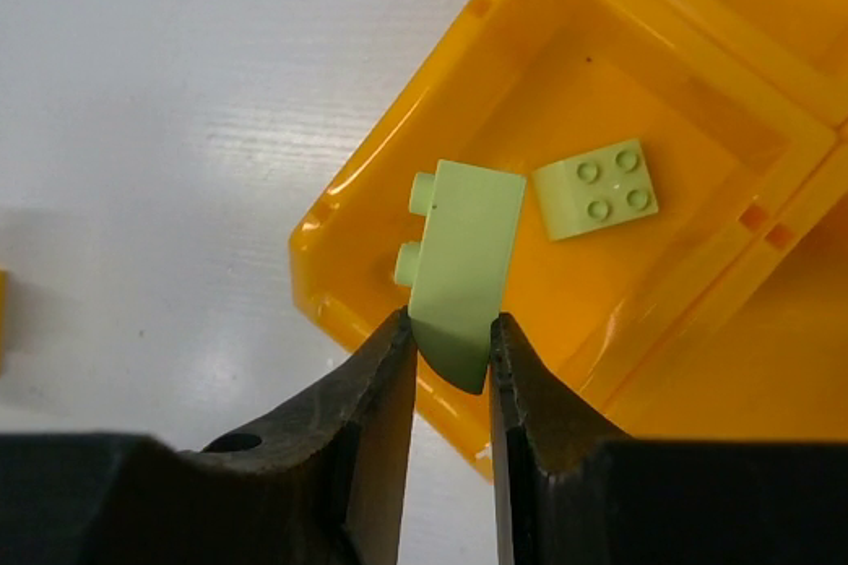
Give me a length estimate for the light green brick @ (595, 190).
Approx. 0.046 metres

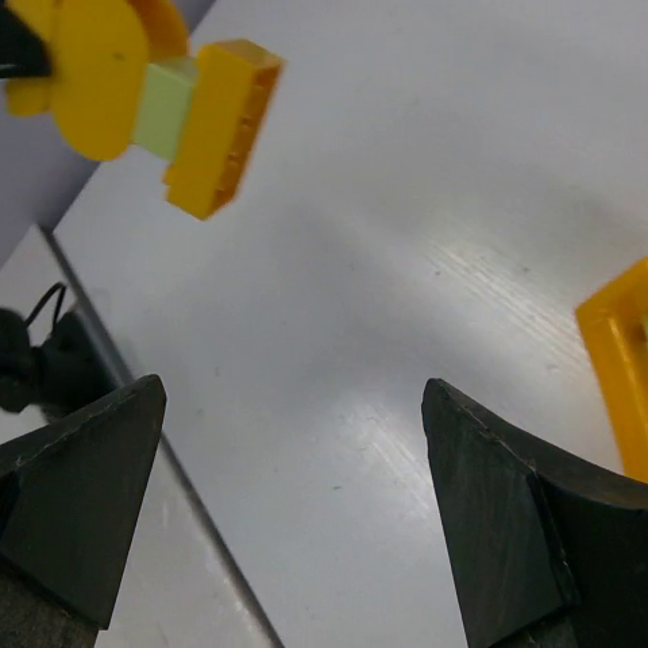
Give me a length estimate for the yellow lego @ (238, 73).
Approx. 0.067 metres

